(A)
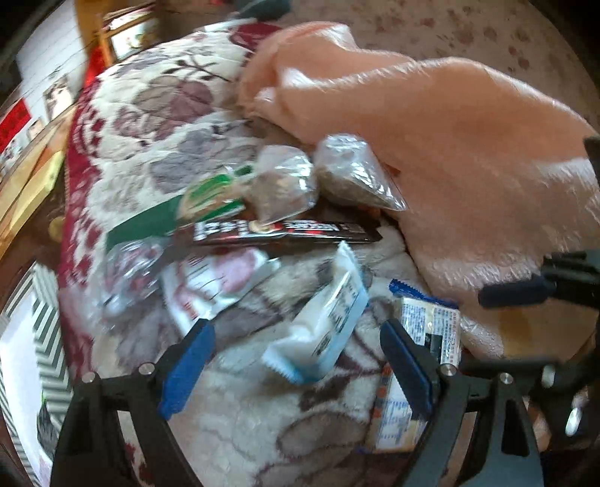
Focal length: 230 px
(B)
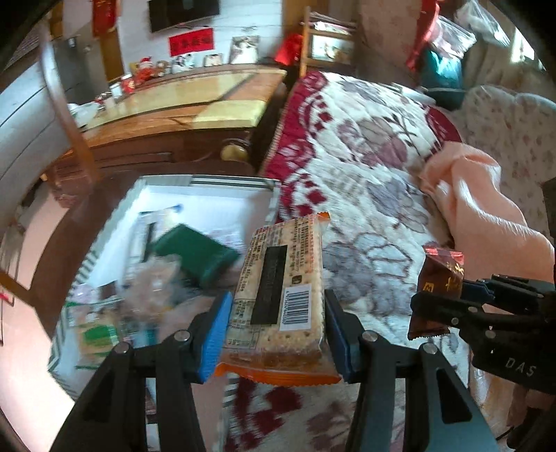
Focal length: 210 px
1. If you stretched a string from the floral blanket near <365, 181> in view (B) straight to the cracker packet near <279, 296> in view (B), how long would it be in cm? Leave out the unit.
30.7
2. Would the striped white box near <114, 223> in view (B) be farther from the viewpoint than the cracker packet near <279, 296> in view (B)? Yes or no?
yes
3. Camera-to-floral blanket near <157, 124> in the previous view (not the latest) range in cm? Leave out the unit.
27.3
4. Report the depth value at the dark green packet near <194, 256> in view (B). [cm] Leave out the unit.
20.4
